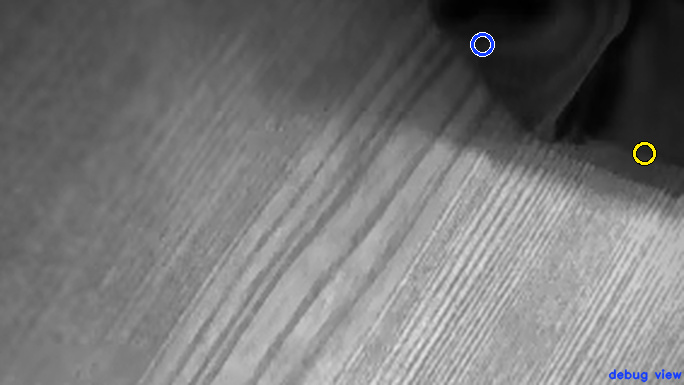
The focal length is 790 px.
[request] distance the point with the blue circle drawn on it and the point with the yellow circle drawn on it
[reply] Approx. 6.1 centimeters
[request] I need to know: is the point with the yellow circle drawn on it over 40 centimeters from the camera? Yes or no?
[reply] No
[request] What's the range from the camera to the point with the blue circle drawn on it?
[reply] Approx. 20.4 centimeters
